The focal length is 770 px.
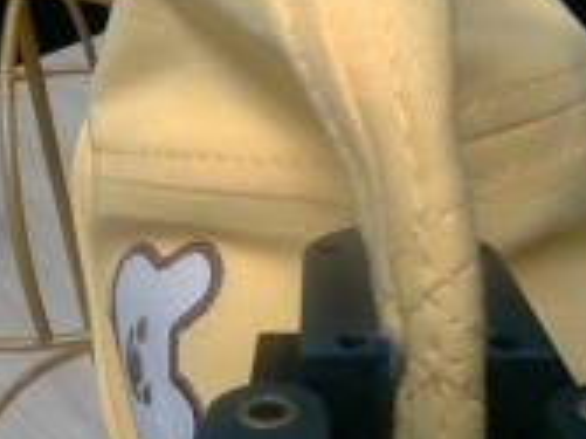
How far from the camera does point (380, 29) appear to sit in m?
0.086

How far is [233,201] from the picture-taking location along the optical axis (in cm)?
12.9

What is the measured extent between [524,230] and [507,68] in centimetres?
2.7

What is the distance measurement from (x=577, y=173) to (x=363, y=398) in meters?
0.073

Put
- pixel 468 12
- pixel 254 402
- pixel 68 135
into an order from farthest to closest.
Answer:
pixel 68 135
pixel 468 12
pixel 254 402

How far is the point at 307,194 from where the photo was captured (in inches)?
4.77

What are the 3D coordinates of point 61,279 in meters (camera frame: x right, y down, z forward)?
(-0.153, 0.040, 0.509)

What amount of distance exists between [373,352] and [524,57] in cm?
6.9

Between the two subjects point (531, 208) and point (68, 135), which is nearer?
point (531, 208)

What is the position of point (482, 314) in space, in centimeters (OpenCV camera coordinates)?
(2.0, 1.0, 8.1)

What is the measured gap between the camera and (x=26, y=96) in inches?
27.05

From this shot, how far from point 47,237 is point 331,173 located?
18.10 inches

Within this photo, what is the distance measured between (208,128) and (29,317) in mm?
388

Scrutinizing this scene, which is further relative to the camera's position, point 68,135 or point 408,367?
point 68,135

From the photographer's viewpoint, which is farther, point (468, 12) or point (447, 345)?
point (468, 12)

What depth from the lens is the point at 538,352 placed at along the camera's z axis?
0.078 metres

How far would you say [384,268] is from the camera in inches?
3.40

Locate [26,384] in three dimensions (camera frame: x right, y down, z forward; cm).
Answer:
(-15.3, 9.5, 43.9)

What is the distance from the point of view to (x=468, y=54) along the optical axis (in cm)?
12.2

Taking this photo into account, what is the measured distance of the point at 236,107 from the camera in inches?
4.97

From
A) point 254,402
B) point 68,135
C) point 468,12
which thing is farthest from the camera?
point 68,135

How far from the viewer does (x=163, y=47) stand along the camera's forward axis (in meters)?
0.136

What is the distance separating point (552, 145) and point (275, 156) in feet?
0.156
